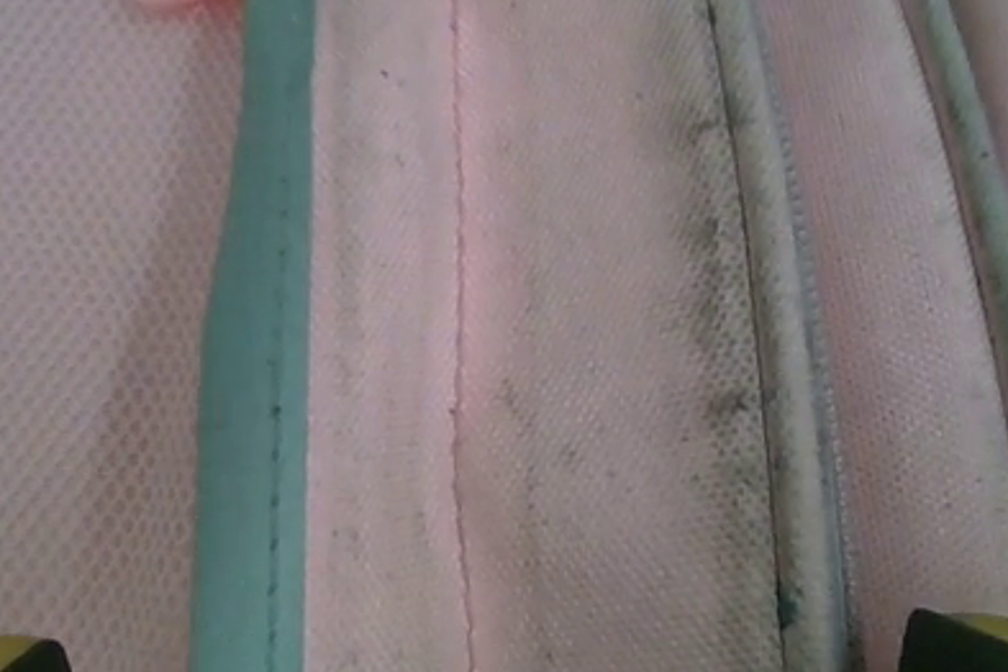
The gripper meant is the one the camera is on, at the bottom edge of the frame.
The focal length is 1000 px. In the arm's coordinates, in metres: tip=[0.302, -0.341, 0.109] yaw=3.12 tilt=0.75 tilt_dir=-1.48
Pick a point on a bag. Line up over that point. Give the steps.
Bag: pixel (719, 203)
Where the gripper would land: (480, 666)
Offset right in the picture ≈ 0.024 m
Offset up in the picture ≈ 0.044 m
Picture right, in the arm's axes = (cos(yaw), sin(yaw)) = (cos(3.12), sin(3.12)) = (-1.000, 0.022)
Picture up, in the arm's axes = (-sin(yaw), cos(yaw)) = (-0.022, -1.000)
Move = offset right × picture right + offset up × picture up = 0.024 × (-1.000, 0.022) + 0.044 × (-0.022, -1.000) = (-0.025, -0.043) m
New position = tip + move = (0.302, -0.341) + (-0.025, -0.043) = (0.277, -0.384) m
Distance to move = √((-0.025)² + (-0.043)²) = 0.050 m
Lined up before the move (within 0.02 m)? 0.050 ≥ 0.02, so no
